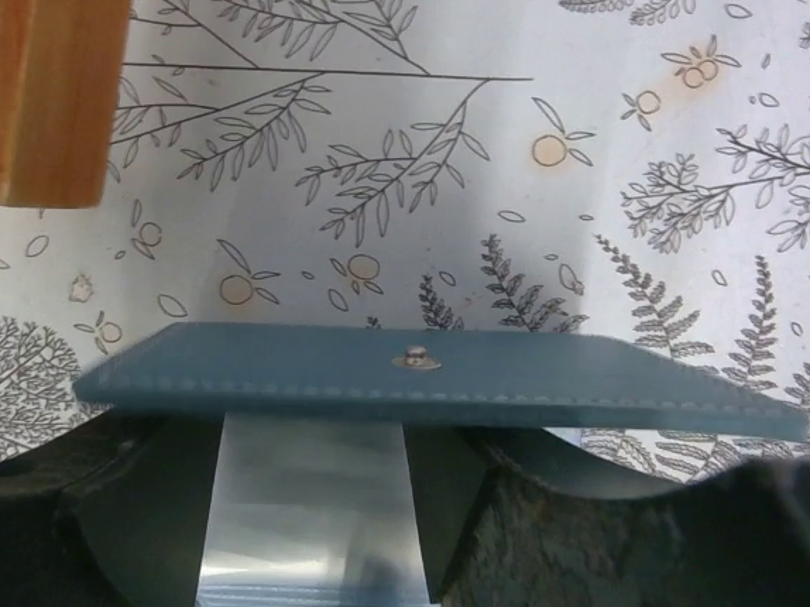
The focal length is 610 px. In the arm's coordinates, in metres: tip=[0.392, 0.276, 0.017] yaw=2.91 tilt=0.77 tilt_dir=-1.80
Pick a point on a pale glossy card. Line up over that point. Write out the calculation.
Pale glossy card: pixel (311, 503)
Spot straight below the gripper: (312, 348)
Offset right in the picture: about -0.001 m
Offset up in the picture: about -0.043 m
Picture right, in the arm's axes = (cos(yaw), sin(yaw)) = (cos(2.91), sin(2.91)) = (-0.973, 0.230)
Picture up, in the arm's axes = (-sin(yaw), cos(yaw)) = (-0.230, -0.973)
Move = offset right * picture right + offset up * picture up = -0.001 * (-0.973, 0.230) + (-0.043) * (-0.230, -0.973) = (0.011, 0.042) m
Goal = tip + move = (0.392, 0.276) + (0.011, 0.042) = (0.403, 0.318) m
Length of the move = sqrt(0.011^2 + 0.042^2) = 0.043 m
Lined up already (within 0.02 m)? 0.043 >= 0.02, so no
